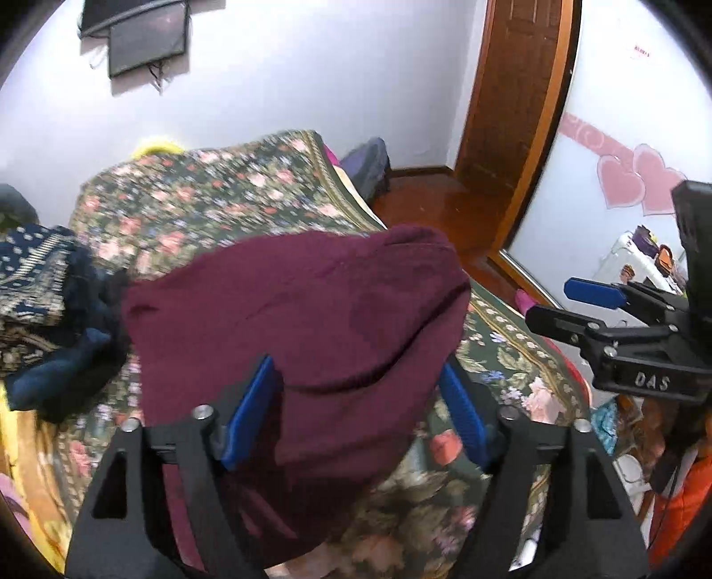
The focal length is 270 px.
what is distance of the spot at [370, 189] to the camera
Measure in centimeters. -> about 146.5 cm
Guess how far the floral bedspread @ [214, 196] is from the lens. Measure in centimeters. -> about 54.5 cm
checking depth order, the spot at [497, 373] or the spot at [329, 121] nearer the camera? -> the spot at [497, 373]
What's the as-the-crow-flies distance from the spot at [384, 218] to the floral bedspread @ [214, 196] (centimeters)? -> about 108.9 cm
